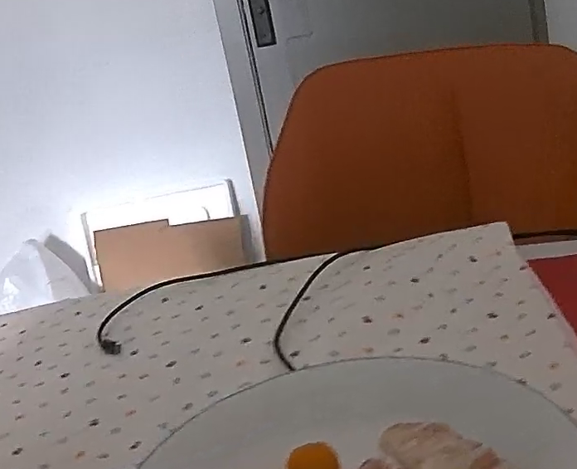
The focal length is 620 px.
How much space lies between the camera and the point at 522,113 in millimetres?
701

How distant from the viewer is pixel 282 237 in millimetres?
676

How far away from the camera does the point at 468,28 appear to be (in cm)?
159.2

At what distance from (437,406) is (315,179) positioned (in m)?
0.43

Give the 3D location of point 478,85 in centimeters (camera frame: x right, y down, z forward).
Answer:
(23.0, -18.7, 72.1)

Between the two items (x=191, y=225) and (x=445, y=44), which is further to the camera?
(x=191, y=225)

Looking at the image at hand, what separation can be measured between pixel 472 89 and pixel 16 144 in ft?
4.84

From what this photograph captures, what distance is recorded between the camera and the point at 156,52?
1.66 metres

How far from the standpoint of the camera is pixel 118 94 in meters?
1.71

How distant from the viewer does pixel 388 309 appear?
43.9 centimetres

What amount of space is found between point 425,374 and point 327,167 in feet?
1.38

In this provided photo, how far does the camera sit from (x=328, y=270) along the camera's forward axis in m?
0.54

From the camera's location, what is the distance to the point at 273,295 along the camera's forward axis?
19.80 inches

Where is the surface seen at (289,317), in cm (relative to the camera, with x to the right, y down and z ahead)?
(0.1, 6.0, 44.9)

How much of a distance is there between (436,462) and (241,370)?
0.18m

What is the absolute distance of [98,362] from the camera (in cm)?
45.3

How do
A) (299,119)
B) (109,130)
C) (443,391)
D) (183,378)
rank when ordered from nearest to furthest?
(443,391) < (183,378) < (299,119) < (109,130)

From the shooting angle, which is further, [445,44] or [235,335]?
[445,44]

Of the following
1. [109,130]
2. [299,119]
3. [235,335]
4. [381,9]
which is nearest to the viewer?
[235,335]

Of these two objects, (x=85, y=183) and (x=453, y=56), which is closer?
(x=453, y=56)

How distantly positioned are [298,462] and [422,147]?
51.9cm

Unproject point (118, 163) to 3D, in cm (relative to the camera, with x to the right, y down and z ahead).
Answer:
(-49.6, -21.9, 176.9)

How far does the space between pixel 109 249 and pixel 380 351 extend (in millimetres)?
1504
